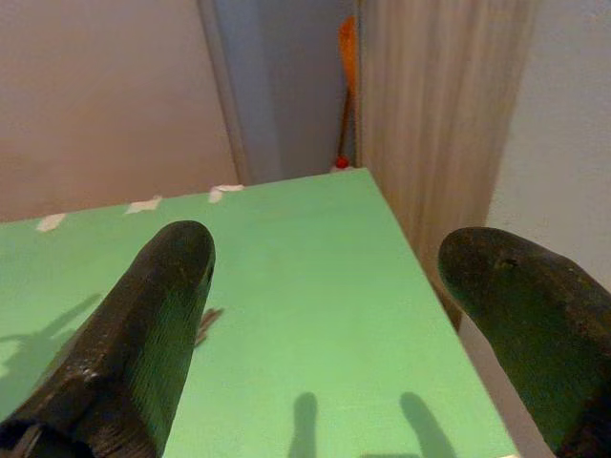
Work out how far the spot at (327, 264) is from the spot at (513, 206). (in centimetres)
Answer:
19.8
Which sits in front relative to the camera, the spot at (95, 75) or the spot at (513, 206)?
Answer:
spot at (513, 206)
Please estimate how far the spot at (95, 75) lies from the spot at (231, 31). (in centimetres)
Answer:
30.5
